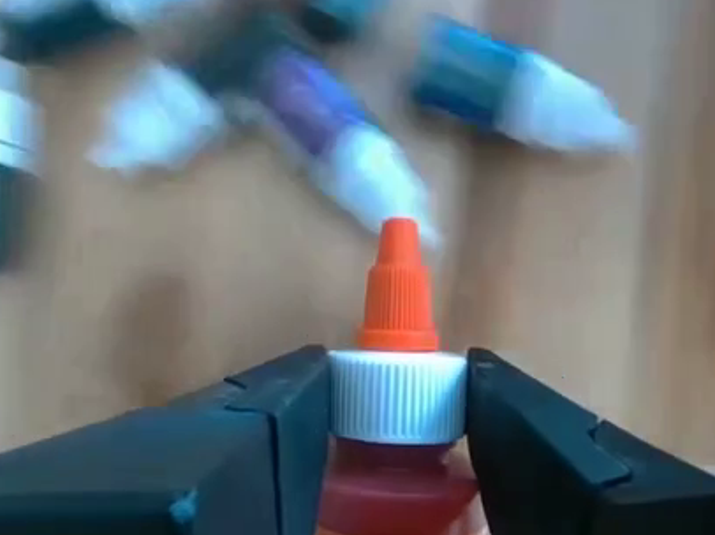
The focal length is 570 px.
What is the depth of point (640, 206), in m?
0.135
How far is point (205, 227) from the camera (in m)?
0.138
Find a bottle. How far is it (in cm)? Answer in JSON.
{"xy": [486, 81], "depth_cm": 12.4}
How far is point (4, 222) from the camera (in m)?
0.131
